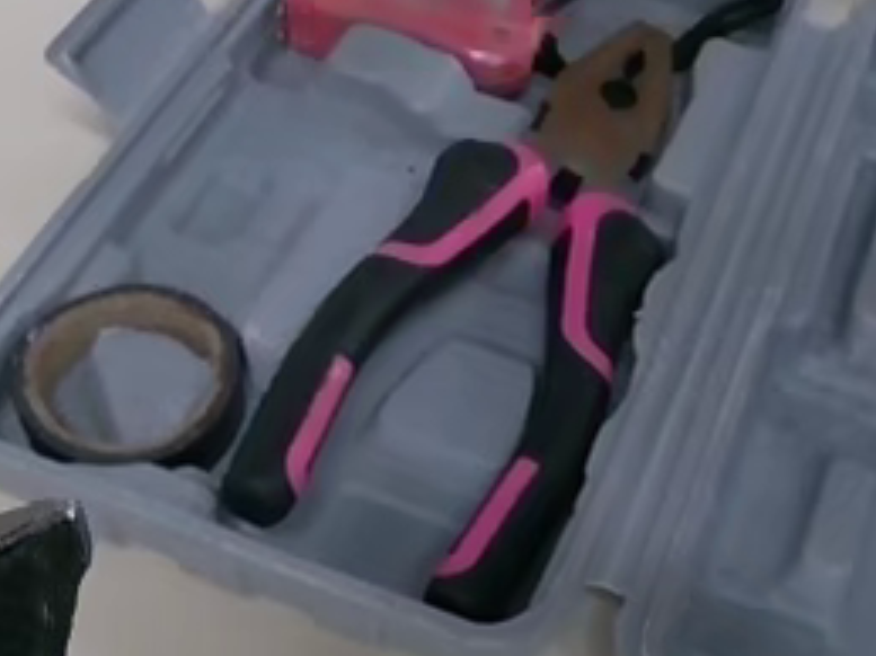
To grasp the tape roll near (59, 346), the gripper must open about 4.3 cm.
